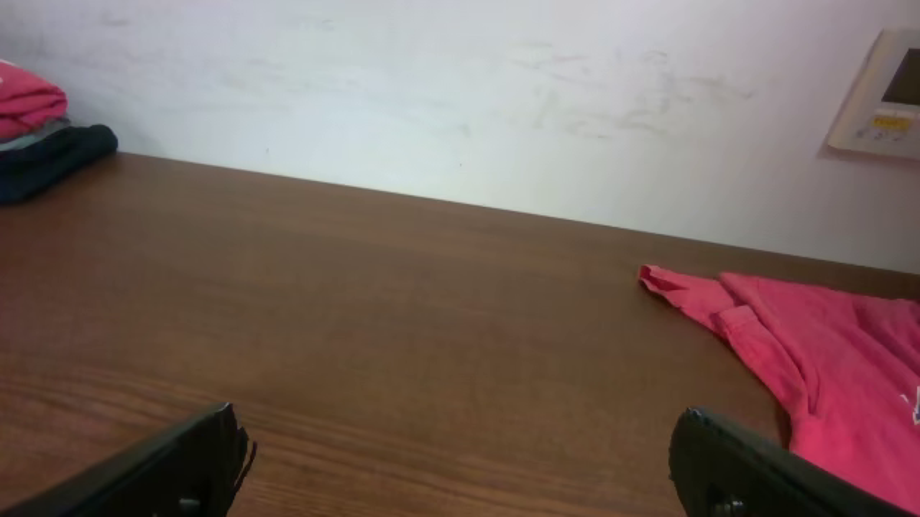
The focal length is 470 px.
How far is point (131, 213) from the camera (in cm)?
50.9
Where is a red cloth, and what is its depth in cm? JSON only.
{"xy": [825, 342], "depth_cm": 41.1}
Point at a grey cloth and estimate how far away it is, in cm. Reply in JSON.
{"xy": [52, 127], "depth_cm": 57.8}
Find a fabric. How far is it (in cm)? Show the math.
Pixel: (36, 165)
Opposite edges: (45, 139), (61, 179)
Apparent span = √((61 - 45)² + (179 - 139)²) = 43 px
True span ≈ 5.2 cm
Depth = focal length · true span / apparent span = 470 · 5.2 / 43 = 56.8 cm
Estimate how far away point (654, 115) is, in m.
0.539
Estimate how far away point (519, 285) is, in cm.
46.4
